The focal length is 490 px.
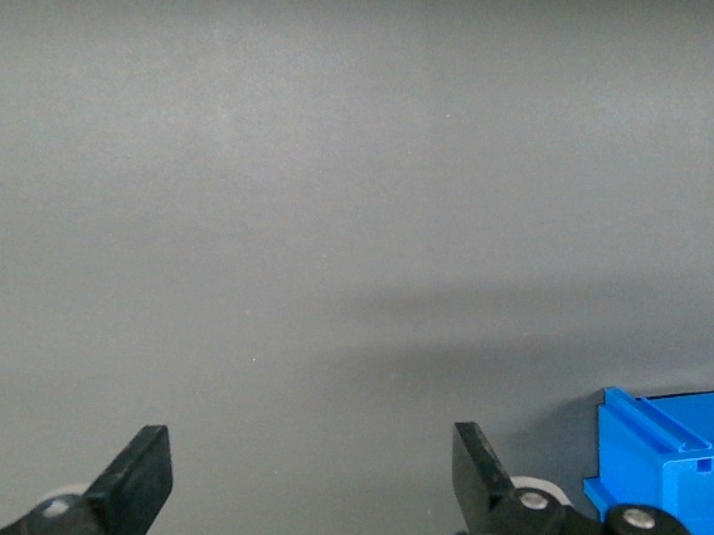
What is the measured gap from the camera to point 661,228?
1.784 feet

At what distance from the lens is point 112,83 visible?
49.5cm

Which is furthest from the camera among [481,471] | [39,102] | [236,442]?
[236,442]

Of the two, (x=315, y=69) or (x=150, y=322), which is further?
(x=150, y=322)

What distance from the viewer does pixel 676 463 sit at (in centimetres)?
43.0

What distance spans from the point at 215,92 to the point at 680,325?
0.577 metres

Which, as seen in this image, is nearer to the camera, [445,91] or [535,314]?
[445,91]

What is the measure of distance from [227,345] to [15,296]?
242mm

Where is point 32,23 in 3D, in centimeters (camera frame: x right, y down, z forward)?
(-32.8, -24.7, 48.2)

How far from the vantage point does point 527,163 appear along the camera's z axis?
1.725 feet

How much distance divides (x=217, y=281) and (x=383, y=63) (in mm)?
291

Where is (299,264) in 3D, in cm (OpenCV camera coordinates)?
(-6.4, -0.3, 53.7)

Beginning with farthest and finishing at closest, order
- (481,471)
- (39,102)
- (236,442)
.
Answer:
(236,442), (39,102), (481,471)

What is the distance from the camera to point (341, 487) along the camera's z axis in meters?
0.587

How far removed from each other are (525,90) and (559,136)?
0.061 meters

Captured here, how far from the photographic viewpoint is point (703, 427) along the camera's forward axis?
1.641 feet

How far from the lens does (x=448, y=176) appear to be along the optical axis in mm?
525

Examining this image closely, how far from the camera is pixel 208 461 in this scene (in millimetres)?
574

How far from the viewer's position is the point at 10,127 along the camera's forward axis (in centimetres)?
49.9

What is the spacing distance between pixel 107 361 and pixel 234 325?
15.4cm

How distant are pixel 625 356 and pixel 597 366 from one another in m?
0.034

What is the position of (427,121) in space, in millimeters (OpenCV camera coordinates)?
(74, -153, 514)

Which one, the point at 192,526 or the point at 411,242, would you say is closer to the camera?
the point at 411,242
